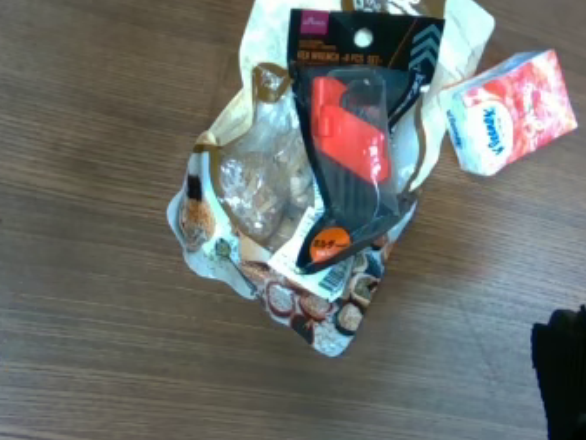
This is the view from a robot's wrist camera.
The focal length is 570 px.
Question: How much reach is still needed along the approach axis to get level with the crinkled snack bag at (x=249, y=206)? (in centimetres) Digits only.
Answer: 17.5

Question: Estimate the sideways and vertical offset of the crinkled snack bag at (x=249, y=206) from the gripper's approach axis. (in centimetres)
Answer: left: 0.5, then down: 8.3

